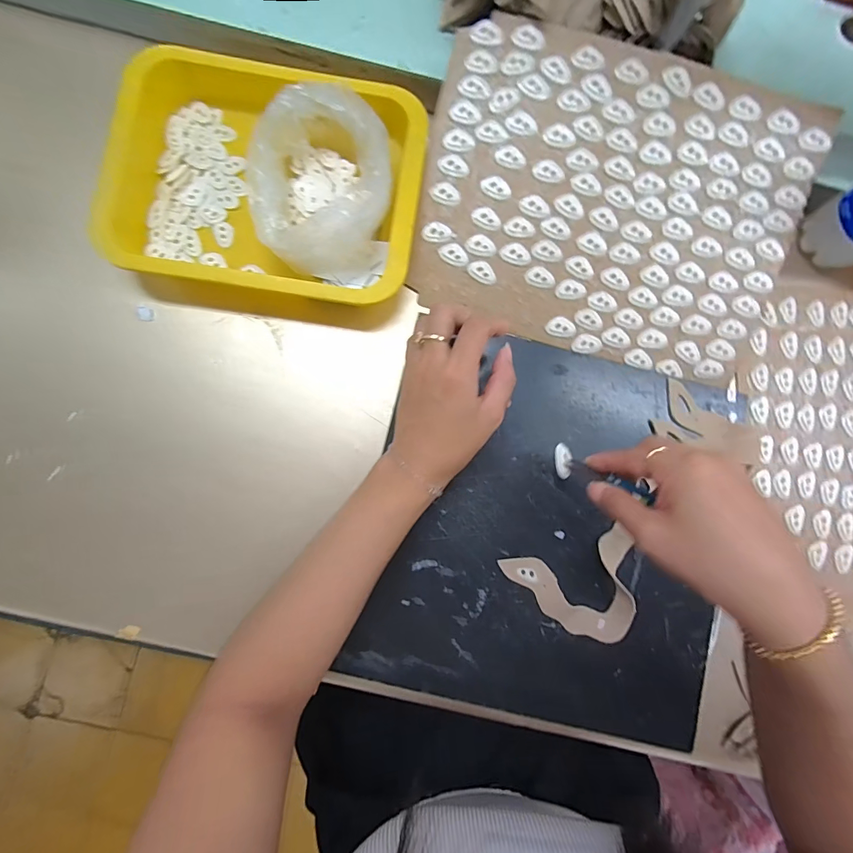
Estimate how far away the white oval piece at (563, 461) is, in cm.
31.3
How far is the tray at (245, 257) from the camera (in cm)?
34.4
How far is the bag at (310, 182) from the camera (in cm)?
34.0
